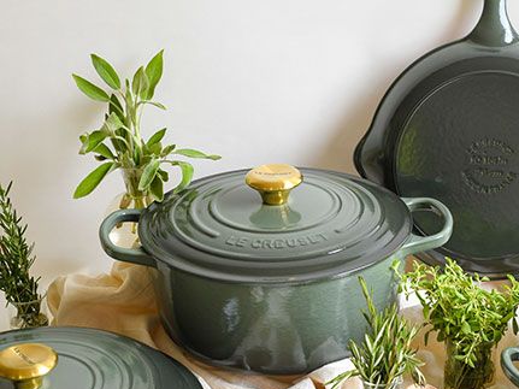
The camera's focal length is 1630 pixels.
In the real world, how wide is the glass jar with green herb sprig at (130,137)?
~14.5cm

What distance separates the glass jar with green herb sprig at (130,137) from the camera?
~172.0cm

